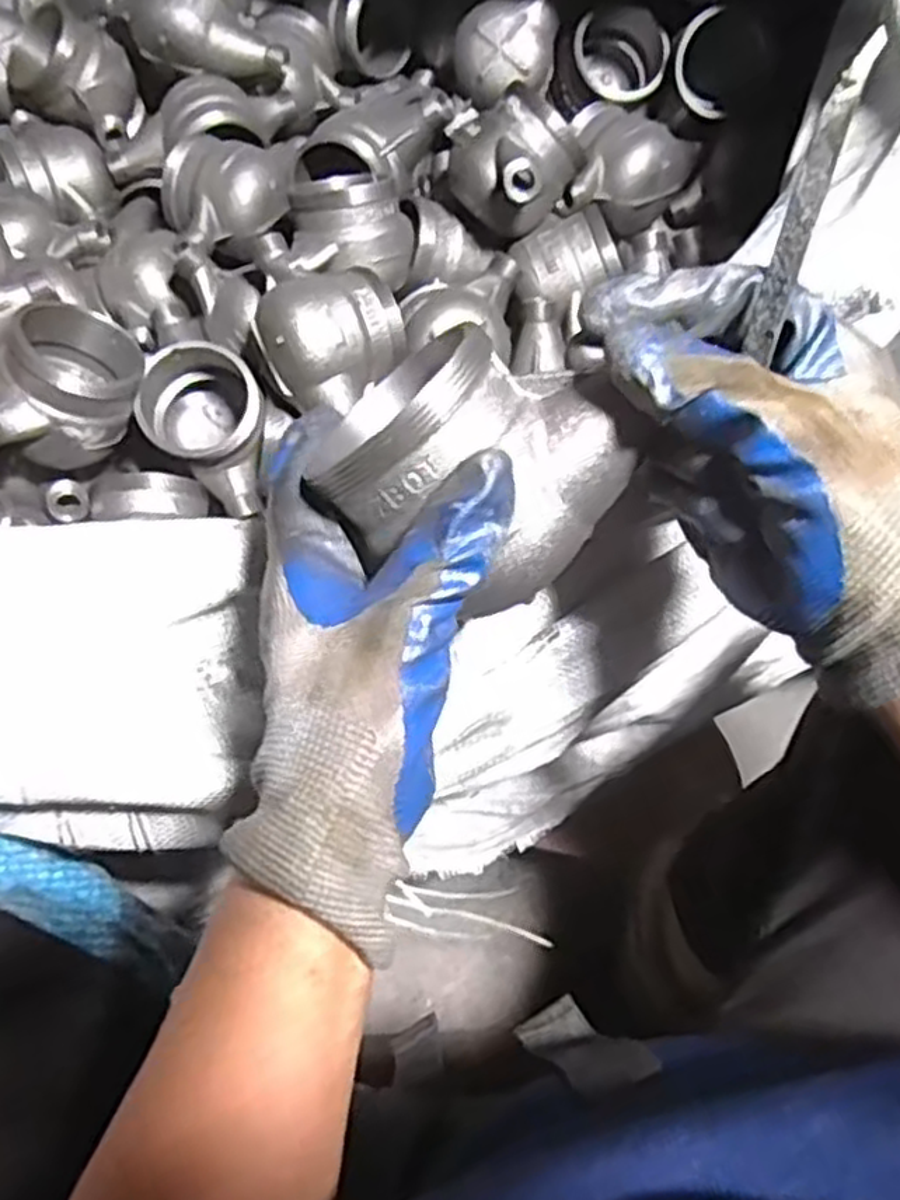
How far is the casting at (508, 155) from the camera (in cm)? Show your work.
Edge pixels: (465, 211), (561, 115)
Actual size ≈ 9.5 cm
Size in pixels = √((561 − 465)² + (211 − 115)²) = 136 px
Focal length ≈ 910 px
Distance from the camera = focal length × actual size ÷ size in pixels = 910 × 9.5 ÷ 136 = 63.6 cm
